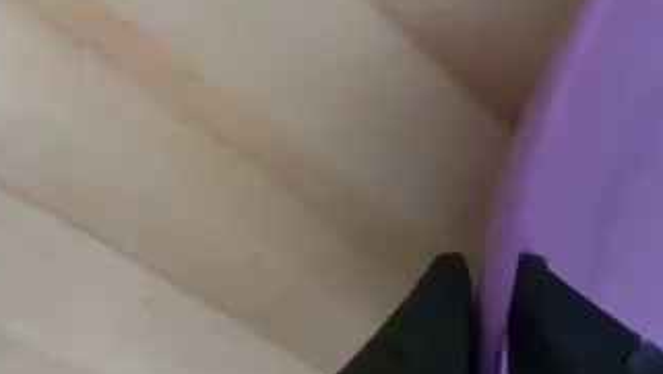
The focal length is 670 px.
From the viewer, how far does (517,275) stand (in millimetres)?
94

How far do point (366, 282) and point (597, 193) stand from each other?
4.4 centimetres

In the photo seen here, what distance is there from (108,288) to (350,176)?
0.135 ft

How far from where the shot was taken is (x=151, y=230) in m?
0.108

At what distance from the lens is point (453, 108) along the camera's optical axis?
0.370 feet

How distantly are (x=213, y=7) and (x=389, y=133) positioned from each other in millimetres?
34

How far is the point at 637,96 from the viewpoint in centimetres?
11.0

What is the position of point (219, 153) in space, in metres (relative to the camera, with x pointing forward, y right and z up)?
(0.107, -0.017, 0.005)

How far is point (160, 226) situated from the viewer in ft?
0.356

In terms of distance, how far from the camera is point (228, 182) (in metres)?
0.109

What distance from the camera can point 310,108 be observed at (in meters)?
0.108

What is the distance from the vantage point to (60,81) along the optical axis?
3.94 inches

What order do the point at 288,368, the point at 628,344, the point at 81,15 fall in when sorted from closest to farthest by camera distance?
1. the point at 628,344
2. the point at 81,15
3. the point at 288,368

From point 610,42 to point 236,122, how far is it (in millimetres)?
62

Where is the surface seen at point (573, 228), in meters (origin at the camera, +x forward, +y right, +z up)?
(0.113, 0.042, -0.007)

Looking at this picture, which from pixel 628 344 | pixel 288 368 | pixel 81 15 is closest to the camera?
pixel 628 344

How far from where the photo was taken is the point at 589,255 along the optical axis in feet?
0.383

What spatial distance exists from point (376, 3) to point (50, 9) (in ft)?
0.152

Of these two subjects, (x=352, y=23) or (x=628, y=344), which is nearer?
(x=628, y=344)

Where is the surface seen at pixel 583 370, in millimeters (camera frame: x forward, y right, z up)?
(67, 26, -19)

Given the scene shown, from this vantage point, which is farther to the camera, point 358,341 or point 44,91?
point 358,341

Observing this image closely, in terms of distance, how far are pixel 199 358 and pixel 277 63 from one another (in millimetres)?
50
